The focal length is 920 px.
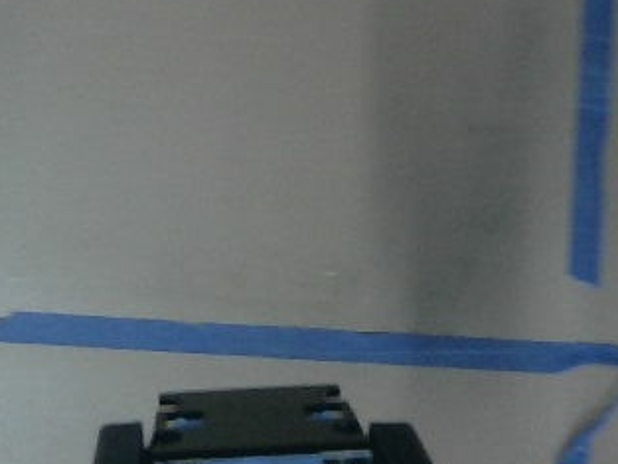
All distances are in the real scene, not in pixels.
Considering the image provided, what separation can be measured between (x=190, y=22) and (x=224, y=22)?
0.39 inches

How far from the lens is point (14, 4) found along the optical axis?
10.24 inches

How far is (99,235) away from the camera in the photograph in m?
0.273

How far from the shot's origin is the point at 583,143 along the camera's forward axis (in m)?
0.287

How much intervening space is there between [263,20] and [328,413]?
14.6cm

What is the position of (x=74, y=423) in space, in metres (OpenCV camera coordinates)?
(-0.072, 0.059, 0.281)

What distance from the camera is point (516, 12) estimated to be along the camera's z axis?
10.97 inches

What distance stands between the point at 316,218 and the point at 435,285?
0.041 m

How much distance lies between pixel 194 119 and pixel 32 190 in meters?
0.053

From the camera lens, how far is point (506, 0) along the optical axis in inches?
10.94

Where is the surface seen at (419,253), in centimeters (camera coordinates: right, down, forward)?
(3.3, 0.6, 28.6)

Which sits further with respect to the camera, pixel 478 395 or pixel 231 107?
pixel 478 395

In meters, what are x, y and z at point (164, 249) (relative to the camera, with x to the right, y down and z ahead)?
(-0.043, 0.006, 0.276)

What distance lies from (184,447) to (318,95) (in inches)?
5.99

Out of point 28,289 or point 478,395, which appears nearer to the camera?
point 28,289

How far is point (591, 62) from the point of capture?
28.4cm

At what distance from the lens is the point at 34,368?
277 mm

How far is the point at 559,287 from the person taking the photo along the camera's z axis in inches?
11.52

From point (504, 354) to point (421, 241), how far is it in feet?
0.141

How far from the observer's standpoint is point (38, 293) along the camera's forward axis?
274mm
